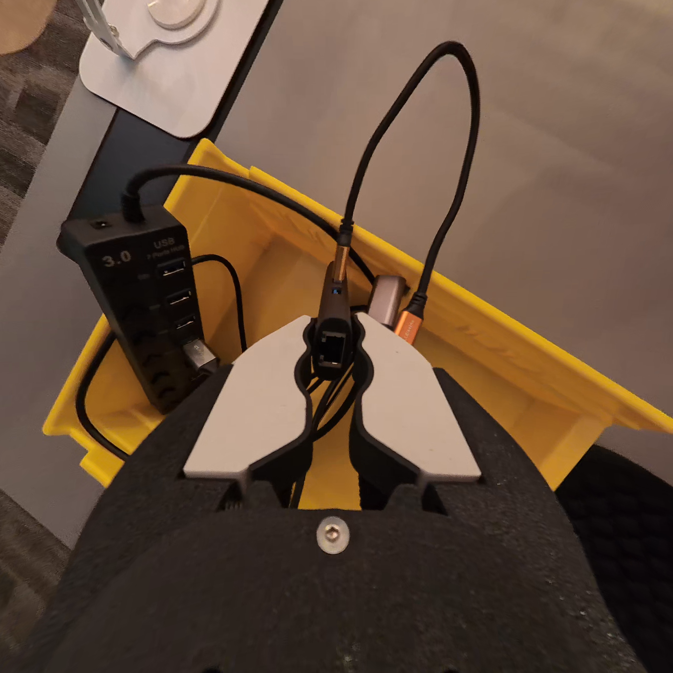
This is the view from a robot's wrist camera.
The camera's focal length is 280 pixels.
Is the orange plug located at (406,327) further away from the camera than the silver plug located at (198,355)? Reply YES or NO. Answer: NO
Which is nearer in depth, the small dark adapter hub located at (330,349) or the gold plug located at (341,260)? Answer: the small dark adapter hub
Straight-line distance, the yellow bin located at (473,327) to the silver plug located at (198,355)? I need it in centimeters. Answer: approx. 18.1 centimeters
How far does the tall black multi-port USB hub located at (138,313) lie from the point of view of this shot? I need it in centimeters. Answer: approx. 16.1 centimeters
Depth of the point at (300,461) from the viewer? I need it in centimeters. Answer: approx. 7.2 centimeters
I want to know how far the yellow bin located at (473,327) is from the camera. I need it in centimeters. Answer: approx. 16.6 centimeters
